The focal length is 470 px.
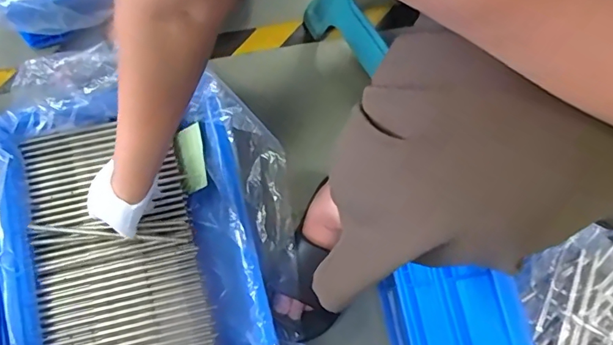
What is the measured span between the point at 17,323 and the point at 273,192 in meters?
0.355

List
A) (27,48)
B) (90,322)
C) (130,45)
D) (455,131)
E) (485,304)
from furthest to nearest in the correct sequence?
(27,48)
(90,322)
(485,304)
(130,45)
(455,131)

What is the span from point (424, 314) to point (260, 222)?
8.62 inches

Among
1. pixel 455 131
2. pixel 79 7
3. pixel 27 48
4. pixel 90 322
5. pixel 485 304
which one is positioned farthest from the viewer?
pixel 27 48

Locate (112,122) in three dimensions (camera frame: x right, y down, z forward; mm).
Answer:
(-278, -72, 638)

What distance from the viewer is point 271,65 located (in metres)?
0.793

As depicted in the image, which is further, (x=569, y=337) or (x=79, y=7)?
(x=79, y=7)

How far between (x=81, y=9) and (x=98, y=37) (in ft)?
0.148

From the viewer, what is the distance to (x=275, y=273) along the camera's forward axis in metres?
0.601

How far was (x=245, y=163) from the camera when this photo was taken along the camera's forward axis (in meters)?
0.608

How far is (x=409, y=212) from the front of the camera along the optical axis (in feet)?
0.948

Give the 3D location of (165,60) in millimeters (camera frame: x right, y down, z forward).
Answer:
(-121, -95, 392)

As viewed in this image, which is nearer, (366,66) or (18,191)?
(18,191)

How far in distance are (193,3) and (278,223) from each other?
1.029 feet

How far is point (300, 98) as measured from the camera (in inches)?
31.39

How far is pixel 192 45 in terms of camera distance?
0.394 meters

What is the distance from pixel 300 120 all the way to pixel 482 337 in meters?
0.433

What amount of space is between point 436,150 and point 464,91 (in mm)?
34

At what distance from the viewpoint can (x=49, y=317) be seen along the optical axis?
55.5 centimetres

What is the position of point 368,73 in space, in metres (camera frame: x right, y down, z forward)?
(0.090, -0.156, 0.797)

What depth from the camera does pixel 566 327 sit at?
1.540 ft

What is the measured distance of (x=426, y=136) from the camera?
28.8 centimetres

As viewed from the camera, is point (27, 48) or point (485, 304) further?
point (27, 48)
